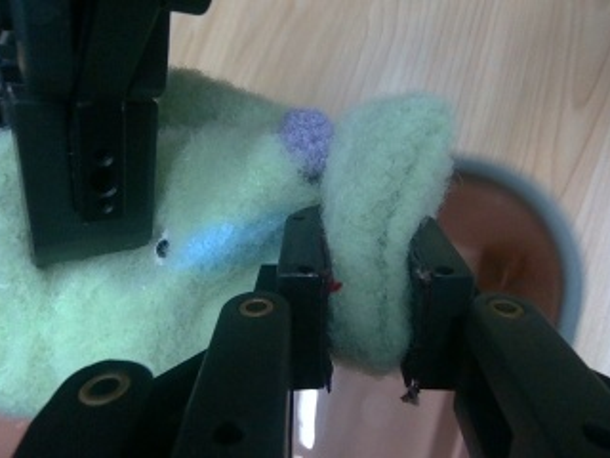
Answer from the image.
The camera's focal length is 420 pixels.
How far off is the glove at pixel 229,189 from whoever took this picture?
=> Around 94 millimeters.
What's the depth to the spot at pixel 180,205?
=> Around 95 millimeters.
Which one's further back, the spot at pixel 580,201 or the spot at pixel 262,256?
=> The spot at pixel 580,201.
How much is the distance from the spot at pixel 580,201 to the glove at pixel 229,189?
=> Around 173 millimeters.
Next: the spot at pixel 395,195 or the spot at pixel 309,104, which is closer to the camera?
=> The spot at pixel 395,195.
Depth of the spot at pixel 50,216 from the viewer?
=> Around 82 millimeters.
Given 100 millimeters, is the spot at pixel 548,100 nearer the camera than that? True or false?
=> False.
